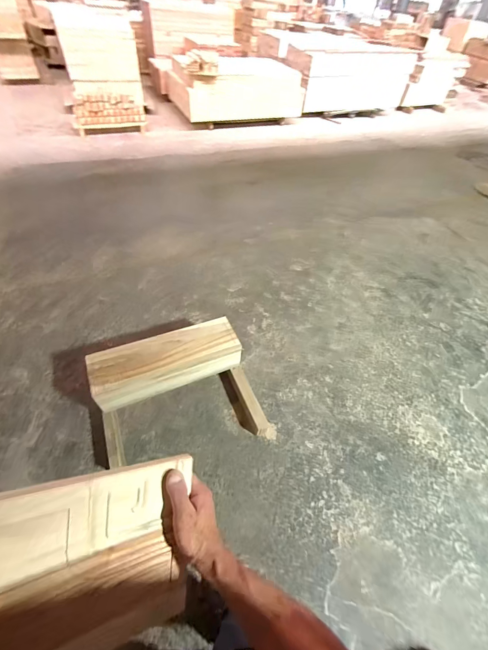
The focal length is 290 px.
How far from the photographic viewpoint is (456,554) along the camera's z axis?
43.45 inches

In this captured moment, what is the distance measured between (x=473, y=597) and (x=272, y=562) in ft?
2.438

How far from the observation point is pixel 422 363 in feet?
5.507

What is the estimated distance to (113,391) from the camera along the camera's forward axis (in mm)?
1301

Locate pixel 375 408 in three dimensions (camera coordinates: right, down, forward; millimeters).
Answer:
(702, 447, 1509)

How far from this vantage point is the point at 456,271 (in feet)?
7.005

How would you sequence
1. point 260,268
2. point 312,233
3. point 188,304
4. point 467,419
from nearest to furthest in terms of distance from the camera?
point 467,419
point 188,304
point 260,268
point 312,233

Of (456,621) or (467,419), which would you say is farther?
(467,419)

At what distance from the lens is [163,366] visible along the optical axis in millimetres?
1403

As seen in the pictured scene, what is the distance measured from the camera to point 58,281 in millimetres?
2134

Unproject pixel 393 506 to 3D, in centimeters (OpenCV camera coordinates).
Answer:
(64.7, 78.7, 121.3)

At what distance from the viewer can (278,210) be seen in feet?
8.835

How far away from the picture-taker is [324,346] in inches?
69.14

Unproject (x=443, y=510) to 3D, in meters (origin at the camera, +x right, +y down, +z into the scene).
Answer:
(0.859, 0.797, 1.201)

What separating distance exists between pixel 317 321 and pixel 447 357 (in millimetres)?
793

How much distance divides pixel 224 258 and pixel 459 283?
1.757 metres

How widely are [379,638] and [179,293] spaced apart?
75.17 inches

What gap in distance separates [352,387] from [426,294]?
1025 millimetres

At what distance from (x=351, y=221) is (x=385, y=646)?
2.586 m

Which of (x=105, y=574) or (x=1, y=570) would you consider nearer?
(x=1, y=570)

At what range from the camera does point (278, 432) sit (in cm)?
141.7

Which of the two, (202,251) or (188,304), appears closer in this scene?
(188,304)

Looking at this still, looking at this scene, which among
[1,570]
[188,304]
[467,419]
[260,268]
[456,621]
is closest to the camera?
[1,570]
